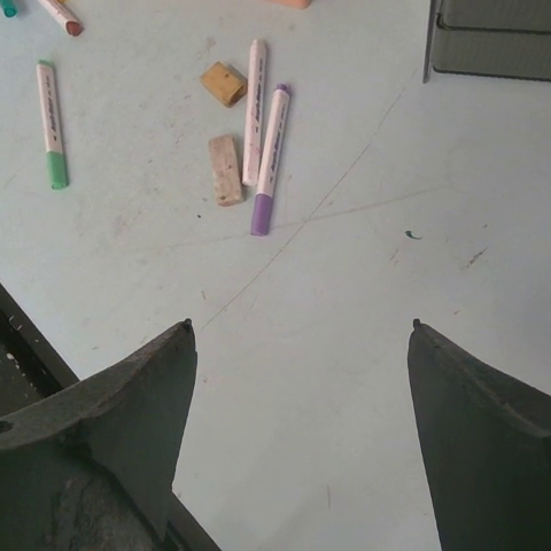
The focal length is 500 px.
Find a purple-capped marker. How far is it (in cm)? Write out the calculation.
Position in the image: (279, 98)
Edge pixels: (258, 235), (282, 83)
Span in the image = sqrt((282 - 258)^2 + (235 - 83)^2) = 154 px
True span ≈ 12.5 cm
Distance from the camera = focal length * true span / span in the image = 500 * 12.5 / 154 = 40.6 cm
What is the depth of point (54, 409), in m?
0.084
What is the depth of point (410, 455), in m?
0.328
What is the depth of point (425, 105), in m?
0.375
